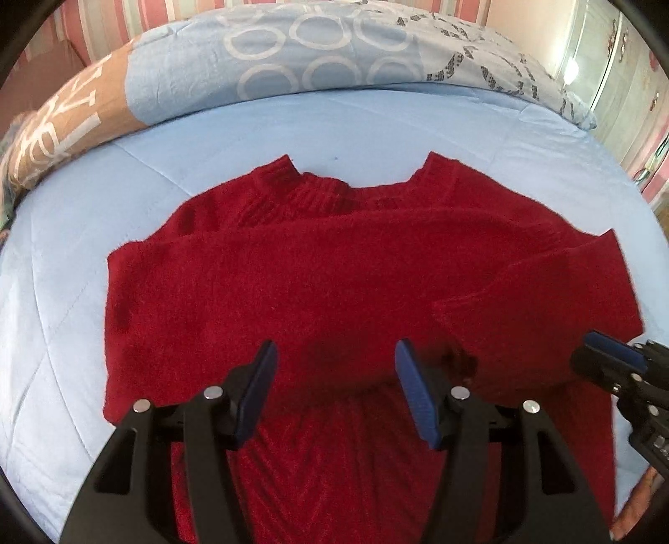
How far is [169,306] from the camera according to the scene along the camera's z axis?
153mm

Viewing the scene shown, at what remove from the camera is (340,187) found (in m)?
0.201

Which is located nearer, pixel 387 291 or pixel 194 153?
pixel 387 291

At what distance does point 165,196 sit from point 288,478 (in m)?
0.271

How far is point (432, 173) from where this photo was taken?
0.213 metres

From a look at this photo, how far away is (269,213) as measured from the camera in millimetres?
190

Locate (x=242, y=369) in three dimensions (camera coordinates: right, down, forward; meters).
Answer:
(-0.036, 0.036, 0.091)

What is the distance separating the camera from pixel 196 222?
18.8cm

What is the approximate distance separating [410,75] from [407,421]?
461 mm

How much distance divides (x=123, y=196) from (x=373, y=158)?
29.9cm

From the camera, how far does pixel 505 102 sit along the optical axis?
353mm

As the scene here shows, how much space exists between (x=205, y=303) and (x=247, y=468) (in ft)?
0.352

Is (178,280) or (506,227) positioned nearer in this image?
(178,280)

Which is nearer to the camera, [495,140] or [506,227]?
[506,227]

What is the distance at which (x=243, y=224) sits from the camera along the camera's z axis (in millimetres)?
187

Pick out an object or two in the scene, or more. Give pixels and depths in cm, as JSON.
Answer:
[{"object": "red sweater", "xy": [335, 268], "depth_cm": 16.8}]

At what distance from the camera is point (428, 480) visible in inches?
4.19

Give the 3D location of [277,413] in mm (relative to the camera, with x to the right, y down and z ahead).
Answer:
(-32, 76, 125)
